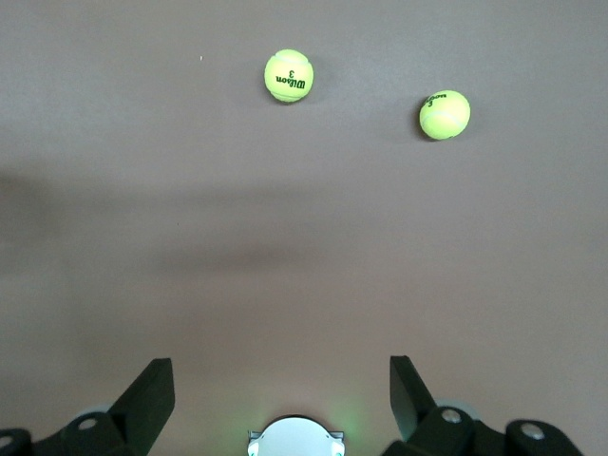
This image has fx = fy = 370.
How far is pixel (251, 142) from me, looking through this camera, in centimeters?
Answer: The depth is 57.3 centimeters.
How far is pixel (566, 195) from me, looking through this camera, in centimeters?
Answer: The depth is 57.9 centimeters.
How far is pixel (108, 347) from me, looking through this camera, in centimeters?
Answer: The depth is 67.9 centimeters.
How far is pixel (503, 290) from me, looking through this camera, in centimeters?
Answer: The depth is 62.5 centimeters.
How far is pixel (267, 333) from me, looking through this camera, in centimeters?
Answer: The depth is 66.0 centimeters.
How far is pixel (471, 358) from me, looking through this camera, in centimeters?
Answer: The depth is 66.2 centimeters.
